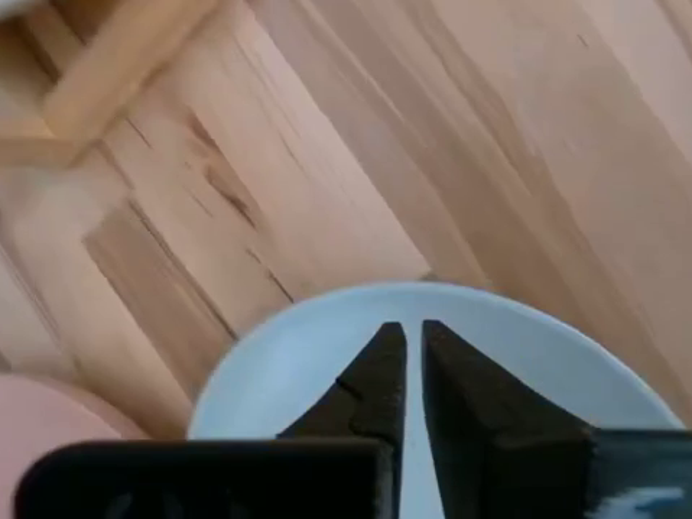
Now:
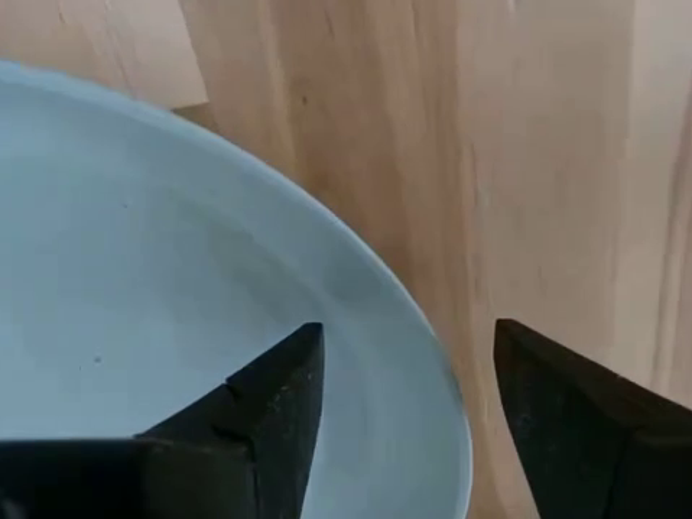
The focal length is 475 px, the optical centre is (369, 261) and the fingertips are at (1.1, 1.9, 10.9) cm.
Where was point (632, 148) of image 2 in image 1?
out of view
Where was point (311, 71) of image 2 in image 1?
[477, 228]
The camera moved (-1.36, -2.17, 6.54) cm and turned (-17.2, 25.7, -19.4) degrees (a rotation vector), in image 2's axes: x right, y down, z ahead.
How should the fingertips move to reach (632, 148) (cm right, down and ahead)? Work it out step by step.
In image 1: out of view, so can't triangulate
Estimated depth ≈ 10.3 cm
Right of the camera = (x − centre x) × depth / focal length = (632 − 369) × 10.3 / 475 = 5.7 cm
Down from the camera = (y − centre y) × depth / focal length = (148 − 261) × 10.3 / 475 = -2.5 cm
Offset = (right, down, depth) − fingertips = (5.7, -2.5, 10.3) − (1.1, 1.9, 10.9) = (4.6, -4.4, -0.6) cm
Between the fingers? no
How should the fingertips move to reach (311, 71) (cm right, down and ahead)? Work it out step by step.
In image 1: (477, 228)
Lens distortion: small
With the camera's turn undone = (477, 228) rotated by (17.2, -25.7, 19.4) degrees = (294, 82)
Disparity in x = 294 − 311 = -17 px
Pixels from centre = 294 − 369 = -75 px
Depth = (focal length × move right − pixels from centre × move ahead) / disparity = (475 × (-1.36) − (-75) × 6.54) / (-17) = (-646 − (-490.5)) / (-17) = -155.5 / (-17) = 9.1 cm
Right of the camera = (x − centre x) × depth / focal length = (311 − 369) × 9.1 / 475 = -1.1 cm
Down from the camera = (y − centre y) × depth / focal length = (71 − 261) × 9.1 / 475 = -3.6 cm
Offset = (right, down, depth) − fingertips = (-1.1, -3.6, 9.1) − (1.1, 1.9, 10.9) = (-2.2, -5.5, -1.8) cm
Between the fingers? no
